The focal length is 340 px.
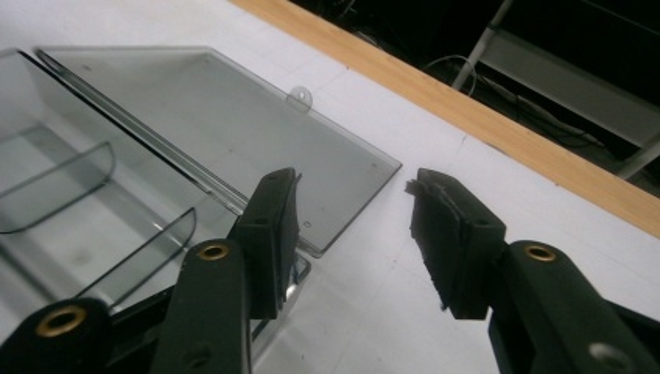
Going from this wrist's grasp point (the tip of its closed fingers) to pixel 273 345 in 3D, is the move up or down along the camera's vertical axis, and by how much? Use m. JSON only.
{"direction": "down", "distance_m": 0.061}

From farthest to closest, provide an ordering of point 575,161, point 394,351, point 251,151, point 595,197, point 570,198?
point 575,161
point 595,197
point 570,198
point 251,151
point 394,351

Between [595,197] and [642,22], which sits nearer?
[595,197]

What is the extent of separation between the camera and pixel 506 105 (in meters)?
1.683

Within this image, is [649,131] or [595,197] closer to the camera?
[595,197]

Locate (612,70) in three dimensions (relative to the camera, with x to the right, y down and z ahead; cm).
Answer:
(101.1, -41.6, 119.3)

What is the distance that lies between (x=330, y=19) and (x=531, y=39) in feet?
3.009

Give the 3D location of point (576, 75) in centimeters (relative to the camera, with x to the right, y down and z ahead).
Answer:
(93.5, -42.2, 126.1)

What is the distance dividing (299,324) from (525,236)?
164mm

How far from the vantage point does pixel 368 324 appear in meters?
0.163

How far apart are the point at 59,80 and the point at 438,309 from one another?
218mm

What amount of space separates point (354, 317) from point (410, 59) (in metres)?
1.639

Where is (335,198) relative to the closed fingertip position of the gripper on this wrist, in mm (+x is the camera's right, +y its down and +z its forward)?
(-5, -1, 96)

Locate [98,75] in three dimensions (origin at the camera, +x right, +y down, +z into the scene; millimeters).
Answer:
(-159, -77, 231)

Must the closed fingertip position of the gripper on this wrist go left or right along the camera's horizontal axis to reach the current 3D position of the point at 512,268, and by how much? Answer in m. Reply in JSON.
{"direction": "right", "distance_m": 0.028}

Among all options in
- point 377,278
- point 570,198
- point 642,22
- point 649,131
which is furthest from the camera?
point 649,131

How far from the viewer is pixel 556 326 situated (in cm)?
5.2

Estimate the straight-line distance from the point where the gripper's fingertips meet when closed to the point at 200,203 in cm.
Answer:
7.4

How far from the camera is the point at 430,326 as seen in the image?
170 mm

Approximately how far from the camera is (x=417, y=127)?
27.5 cm

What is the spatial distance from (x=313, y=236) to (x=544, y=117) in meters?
1.886

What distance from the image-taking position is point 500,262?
0.074 meters

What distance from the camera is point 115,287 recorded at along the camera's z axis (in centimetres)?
13.5

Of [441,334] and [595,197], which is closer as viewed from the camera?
[441,334]

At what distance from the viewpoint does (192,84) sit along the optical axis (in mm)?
246

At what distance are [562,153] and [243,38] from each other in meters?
0.327

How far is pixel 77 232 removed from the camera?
158 mm
